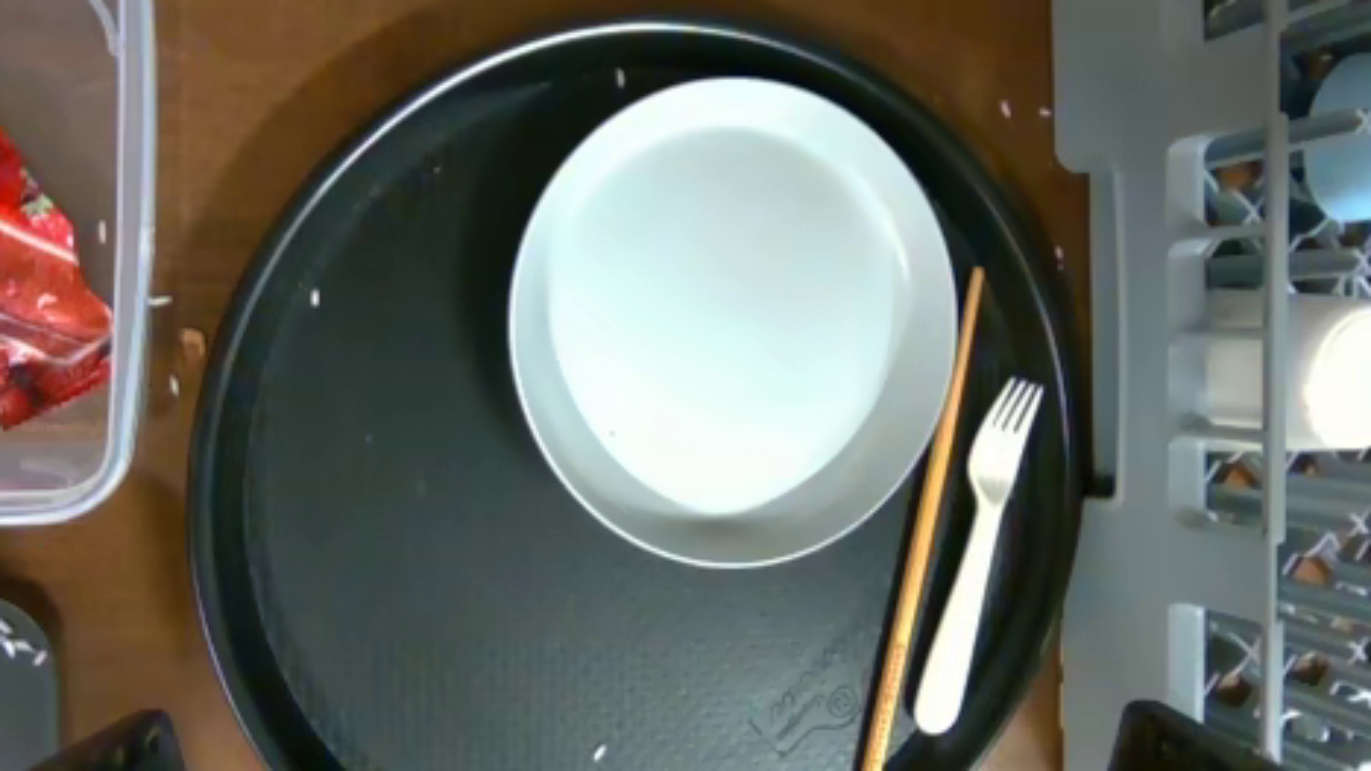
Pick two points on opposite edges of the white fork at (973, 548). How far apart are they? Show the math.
Real span: about 16.1 cm
Edges: (927, 730), (1018, 378)
Span in the image = sqrt((1018 - 927)^2 + (730 - 378)^2) = 364 px
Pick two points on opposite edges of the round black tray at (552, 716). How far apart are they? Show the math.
Real span: about 36.1 cm
Edges: (191, 480), (1082, 480)
Span in the image = 1082 - 191 = 891 px
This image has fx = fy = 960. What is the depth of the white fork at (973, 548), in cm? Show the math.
Distance = focal length * real span / span in the image = 960 * 16.1 / 364 = 42.5 cm
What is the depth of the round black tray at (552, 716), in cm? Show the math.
Distance = focal length * real span / span in the image = 960 * 36.1 / 891 = 38.9 cm
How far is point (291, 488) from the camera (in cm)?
33.3
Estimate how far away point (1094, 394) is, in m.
0.430
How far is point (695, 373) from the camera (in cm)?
37.8
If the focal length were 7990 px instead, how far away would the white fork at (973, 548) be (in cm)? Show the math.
Distance = focal length * real span / span in the image = 7990 * 16.1 / 364 = 353.4 cm
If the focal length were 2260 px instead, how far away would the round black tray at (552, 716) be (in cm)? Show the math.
Distance = focal length * real span / span in the image = 2260 * 36.1 / 891 = 91.6 cm
